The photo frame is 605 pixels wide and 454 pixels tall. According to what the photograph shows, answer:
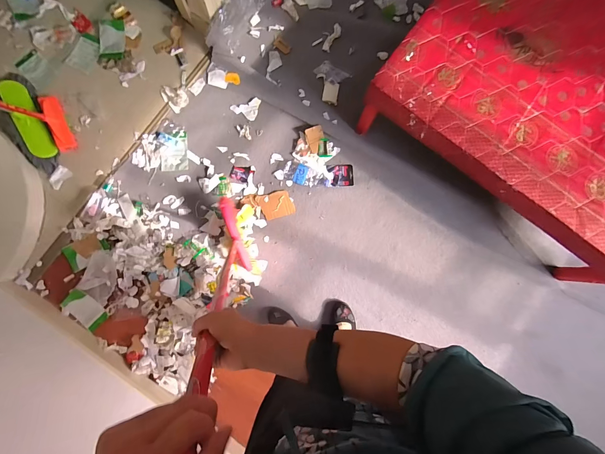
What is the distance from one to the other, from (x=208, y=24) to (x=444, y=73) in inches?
37.02

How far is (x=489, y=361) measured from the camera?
1.13 metres

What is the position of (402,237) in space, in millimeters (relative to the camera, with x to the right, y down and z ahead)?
(439, 48, 1248)

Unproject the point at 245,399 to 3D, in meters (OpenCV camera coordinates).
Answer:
(-0.236, 0.710, 1.169)

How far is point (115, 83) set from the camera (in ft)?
4.07

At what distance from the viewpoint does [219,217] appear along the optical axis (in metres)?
1.20

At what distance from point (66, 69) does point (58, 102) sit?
0.547 ft

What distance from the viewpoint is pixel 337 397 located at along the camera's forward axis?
31.3 cm

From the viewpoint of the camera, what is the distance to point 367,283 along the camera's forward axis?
123.6 cm

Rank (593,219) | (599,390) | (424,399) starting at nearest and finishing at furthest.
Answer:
(424,399) → (593,219) → (599,390)

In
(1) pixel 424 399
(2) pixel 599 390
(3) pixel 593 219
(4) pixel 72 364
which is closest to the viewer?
(1) pixel 424 399

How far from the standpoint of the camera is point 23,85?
118.2 centimetres

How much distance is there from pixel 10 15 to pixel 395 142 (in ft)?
5.77

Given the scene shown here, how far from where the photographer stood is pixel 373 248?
49.14 inches

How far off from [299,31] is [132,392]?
1630mm

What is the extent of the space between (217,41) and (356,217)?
960mm

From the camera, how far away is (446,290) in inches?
47.90

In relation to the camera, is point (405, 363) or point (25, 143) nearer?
point (405, 363)

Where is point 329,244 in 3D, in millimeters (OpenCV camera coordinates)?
(117, 76, 1245)

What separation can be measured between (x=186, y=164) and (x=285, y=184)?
435mm

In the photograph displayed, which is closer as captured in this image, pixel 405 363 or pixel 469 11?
pixel 405 363

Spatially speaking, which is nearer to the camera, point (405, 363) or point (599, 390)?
point (405, 363)

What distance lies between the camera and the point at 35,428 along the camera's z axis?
80.0cm
